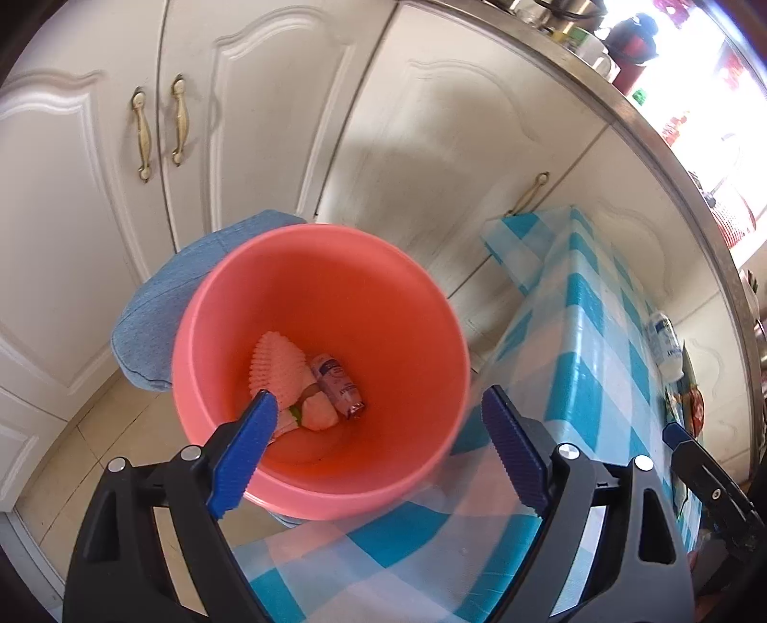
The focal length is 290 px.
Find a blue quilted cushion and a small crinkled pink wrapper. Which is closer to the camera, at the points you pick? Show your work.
Blue quilted cushion: at (163, 307), depth ≈ 19.8 cm
Small crinkled pink wrapper: at (338, 386), depth ≈ 38.0 cm
Depths: 19.8 < 38.0
Closer to the camera: blue quilted cushion
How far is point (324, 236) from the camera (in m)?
0.240
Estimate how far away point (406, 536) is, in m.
0.146
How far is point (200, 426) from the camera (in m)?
0.131
